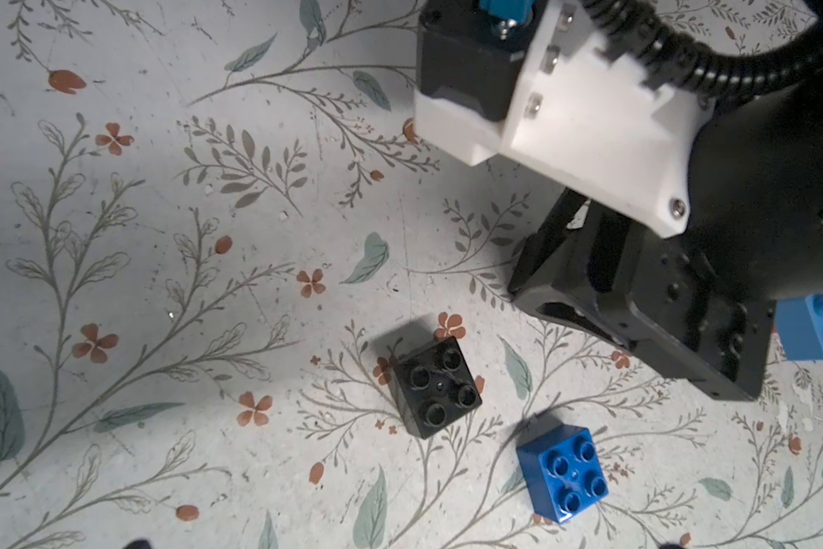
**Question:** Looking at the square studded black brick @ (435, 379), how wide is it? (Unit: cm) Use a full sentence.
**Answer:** The span of the square studded black brick @ (435, 379) from edge to edge is 3.1 centimetres.

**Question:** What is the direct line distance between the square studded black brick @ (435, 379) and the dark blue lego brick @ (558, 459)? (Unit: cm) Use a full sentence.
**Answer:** The actual distance between the square studded black brick @ (435, 379) and the dark blue lego brick @ (558, 459) is close to 6.9 centimetres.

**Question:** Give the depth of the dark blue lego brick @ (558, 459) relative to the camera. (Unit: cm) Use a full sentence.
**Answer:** In this image, the depth of the dark blue lego brick @ (558, 459) is roughly 21.9 centimetres.

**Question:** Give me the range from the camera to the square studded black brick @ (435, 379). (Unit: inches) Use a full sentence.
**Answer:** The square studded black brick @ (435, 379) has a depth from the camera of 8.0 inches.

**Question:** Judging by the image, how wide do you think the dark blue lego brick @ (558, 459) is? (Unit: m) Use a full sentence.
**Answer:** A gripper closing on the dark blue lego brick @ (558, 459) needs an opening of about 0.036 metres.

